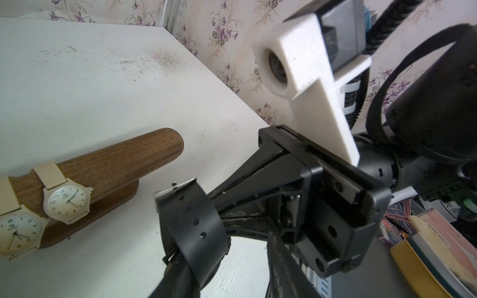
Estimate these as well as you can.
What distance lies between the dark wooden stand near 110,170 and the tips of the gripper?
About 180 mm

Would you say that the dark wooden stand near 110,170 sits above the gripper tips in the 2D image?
Yes

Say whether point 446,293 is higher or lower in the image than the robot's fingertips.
Lower

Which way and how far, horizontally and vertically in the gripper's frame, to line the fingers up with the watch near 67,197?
Left: 160 mm; down: 23 mm

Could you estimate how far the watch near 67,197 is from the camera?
About 159 mm

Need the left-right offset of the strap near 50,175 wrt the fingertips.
Left: 176 mm

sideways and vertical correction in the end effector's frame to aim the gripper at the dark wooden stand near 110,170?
Left: 147 mm; down: 23 mm

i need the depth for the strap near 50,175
About 158 mm

